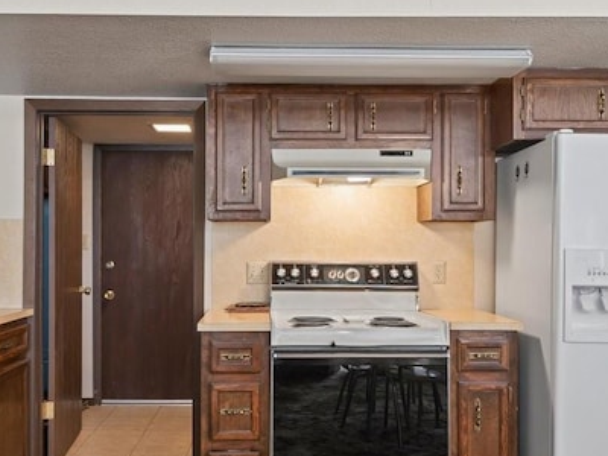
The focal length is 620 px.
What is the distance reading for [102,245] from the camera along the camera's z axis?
4.75 meters

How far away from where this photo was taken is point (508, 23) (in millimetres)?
2338

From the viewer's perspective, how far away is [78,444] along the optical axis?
12.6ft

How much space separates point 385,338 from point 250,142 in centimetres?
115

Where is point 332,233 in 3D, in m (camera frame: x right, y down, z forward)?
(0.15, 0.03, 3.44)

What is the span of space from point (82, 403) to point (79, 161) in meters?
1.86

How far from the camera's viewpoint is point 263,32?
2.41 m

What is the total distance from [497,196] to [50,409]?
2655mm

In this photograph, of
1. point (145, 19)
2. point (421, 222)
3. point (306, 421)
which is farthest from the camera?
point (421, 222)

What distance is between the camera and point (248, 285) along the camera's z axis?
3.39m

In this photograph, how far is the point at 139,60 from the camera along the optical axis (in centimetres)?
271

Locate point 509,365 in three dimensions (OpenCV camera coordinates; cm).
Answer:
(92, 61, 279)

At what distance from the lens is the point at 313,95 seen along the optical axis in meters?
3.06

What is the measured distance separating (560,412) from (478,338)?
1.46 ft

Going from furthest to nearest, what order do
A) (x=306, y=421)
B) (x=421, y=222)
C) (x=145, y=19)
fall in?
1. (x=421, y=222)
2. (x=306, y=421)
3. (x=145, y=19)

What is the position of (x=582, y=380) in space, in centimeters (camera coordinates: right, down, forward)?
(114, 62, 256)

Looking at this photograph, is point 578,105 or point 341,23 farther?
point 578,105

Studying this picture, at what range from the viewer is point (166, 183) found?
4767mm

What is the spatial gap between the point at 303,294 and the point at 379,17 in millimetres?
1537

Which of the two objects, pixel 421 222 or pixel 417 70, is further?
pixel 421 222

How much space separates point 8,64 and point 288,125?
1297 millimetres

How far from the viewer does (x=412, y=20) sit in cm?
229

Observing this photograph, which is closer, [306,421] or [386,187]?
[306,421]
